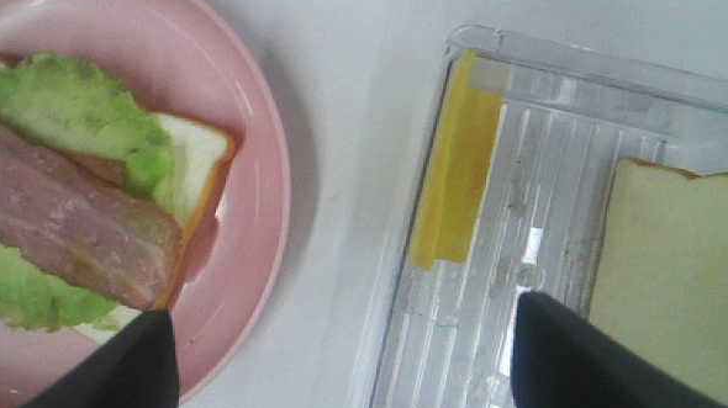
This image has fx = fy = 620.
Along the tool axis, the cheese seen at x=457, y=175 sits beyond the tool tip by 15.7 cm.
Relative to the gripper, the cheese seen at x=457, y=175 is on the right.
